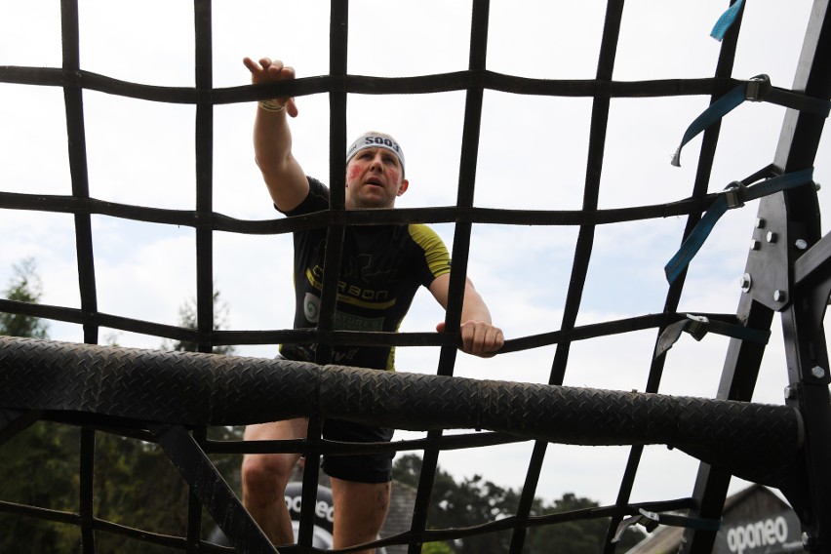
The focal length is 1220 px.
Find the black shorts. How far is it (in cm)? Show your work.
Location: (356, 462)
Edges: (275, 357), (385, 482)
Size in pixels = sqrt((385 - 275)^2 + (482 - 357)^2) = 167 px
Physical size: about 50.9 cm
Distance from the camera = focal length * physical size / size in pixels = 1220 * 50.9 / 167 = 371.8 cm
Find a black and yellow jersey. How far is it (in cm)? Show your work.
Location: (362, 279)
Edges: (296, 359), (411, 224)
Size in pixels = sqrt((411 - 296)^2 + (359 - 224)^2) = 177 px
Physical size: about 51.6 cm
Distance from the camera = focal length * physical size / size in pixels = 1220 * 51.6 / 177 = 355.7 cm
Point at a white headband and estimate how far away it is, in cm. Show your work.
Location: (375, 143)
Edges: (352, 143), (403, 150)
Size in pixels = sqrt((403 - 352)^2 + (150 - 143)^2) = 51 px
Physical size: about 16.6 cm
Distance from the camera = focal length * physical size / size in pixels = 1220 * 16.6 / 51 = 397.1 cm
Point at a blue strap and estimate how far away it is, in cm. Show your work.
Location: (722, 207)
Edges: (663, 269), (811, 168)
Size in pixels = sqrt((811 - 663)^2 + (269 - 168)^2) = 179 px
Physical size: about 42.6 cm
Distance from the camera = focal length * physical size / size in pixels = 1220 * 42.6 / 179 = 290.3 cm
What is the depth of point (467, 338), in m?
2.92
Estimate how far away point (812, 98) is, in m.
2.88
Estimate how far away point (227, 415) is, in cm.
265.4
